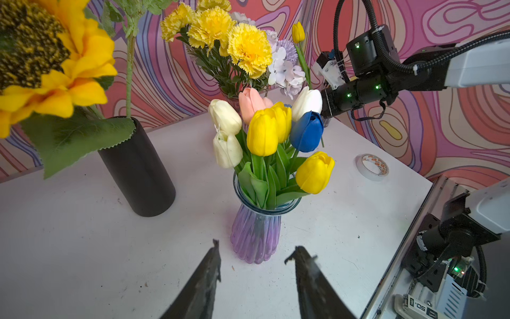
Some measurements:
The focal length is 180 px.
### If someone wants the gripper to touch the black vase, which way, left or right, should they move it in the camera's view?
Left

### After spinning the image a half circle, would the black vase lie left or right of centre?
Right

